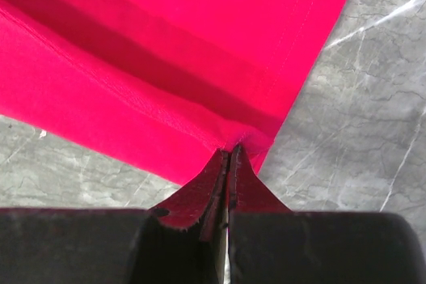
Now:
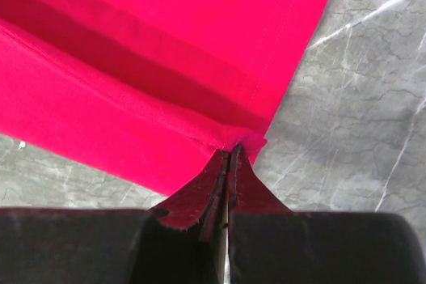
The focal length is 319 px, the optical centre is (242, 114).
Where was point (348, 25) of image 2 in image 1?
[362, 28]
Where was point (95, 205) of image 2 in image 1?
[108, 198]
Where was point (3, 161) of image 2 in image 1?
[23, 149]
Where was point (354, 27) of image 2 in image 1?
[367, 30]
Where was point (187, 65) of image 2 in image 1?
[209, 60]
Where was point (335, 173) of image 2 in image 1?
[344, 171]
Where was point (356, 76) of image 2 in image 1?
[367, 77]
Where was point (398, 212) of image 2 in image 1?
[402, 212]
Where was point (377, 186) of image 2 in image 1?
[384, 185]
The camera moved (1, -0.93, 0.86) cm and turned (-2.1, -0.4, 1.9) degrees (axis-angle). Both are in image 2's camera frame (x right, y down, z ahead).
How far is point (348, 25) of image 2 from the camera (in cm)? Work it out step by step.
Match in image 1: (362, 28)
Lens distortion: small
Without the rotation = (362, 28) rotated by (2.1, 0.4, -1.9) degrees = (363, 11)
Disparity in x = 363 - 348 = 15 px
Pixels from centre = 363 - 242 = 121 px
Depth = (focal length * move right - pixels from centre * move ahead) / disparity = (319 * 1 - 121 * 0.86) / 15 = (319 - 104.06) / 15 = 214.94 / 15 = 14.3 cm
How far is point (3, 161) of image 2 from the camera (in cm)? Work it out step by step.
Match in image 1: (23, 149)
Lens distortion: small
Without the rotation = (23, 149) rotated by (2.1, 0.4, -1.9) degrees = (28, 144)
Disparity in x = 28 - 3 = 25 px
Pixels from centre = 28 - 242 = -214 px
Depth = (focal length * move right - pixels from centre * move ahead) / disparity = (319 * 1 - (-214) * 0.86) / 25 = (319 - (-184.04)) / 25 = 503.04 / 25 = 20.1 cm
